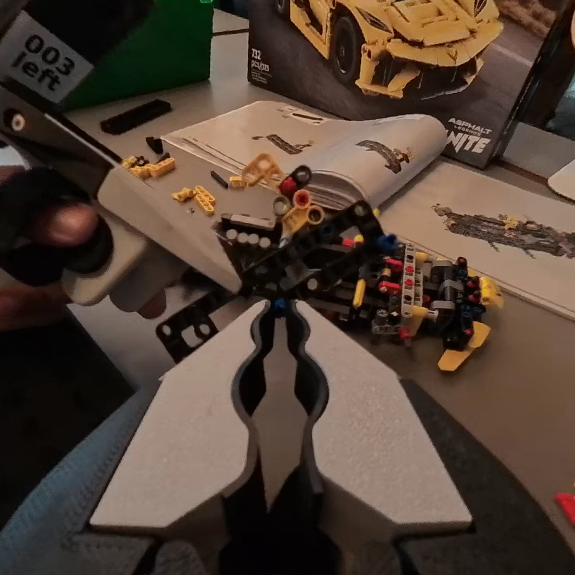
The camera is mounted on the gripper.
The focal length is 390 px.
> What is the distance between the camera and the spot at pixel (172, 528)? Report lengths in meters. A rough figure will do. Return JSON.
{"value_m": 0.06}
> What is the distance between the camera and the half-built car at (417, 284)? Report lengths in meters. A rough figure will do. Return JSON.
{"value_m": 0.29}
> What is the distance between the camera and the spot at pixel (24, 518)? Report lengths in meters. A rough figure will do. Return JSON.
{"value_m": 0.06}
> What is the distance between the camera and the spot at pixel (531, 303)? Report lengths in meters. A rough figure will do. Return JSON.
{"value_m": 0.31}
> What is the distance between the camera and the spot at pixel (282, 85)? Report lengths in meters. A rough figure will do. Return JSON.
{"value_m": 0.62}
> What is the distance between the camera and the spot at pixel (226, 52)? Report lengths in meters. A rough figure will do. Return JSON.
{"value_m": 0.78}
